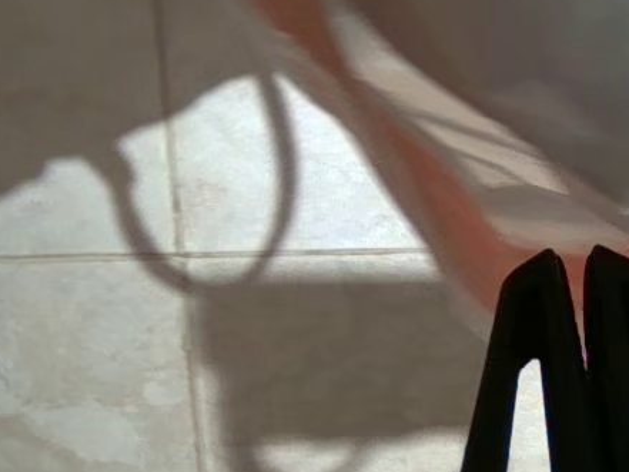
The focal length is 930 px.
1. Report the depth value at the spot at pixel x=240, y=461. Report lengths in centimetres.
approximately 45.6 cm
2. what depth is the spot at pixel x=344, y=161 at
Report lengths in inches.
approximately 15.6 in
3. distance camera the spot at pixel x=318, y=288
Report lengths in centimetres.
approximately 41.8 cm
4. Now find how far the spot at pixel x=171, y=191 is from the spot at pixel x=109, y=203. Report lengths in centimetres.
approximately 2.5 cm
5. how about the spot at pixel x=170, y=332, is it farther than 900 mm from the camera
no
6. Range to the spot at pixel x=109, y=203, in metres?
approximately 0.402 m
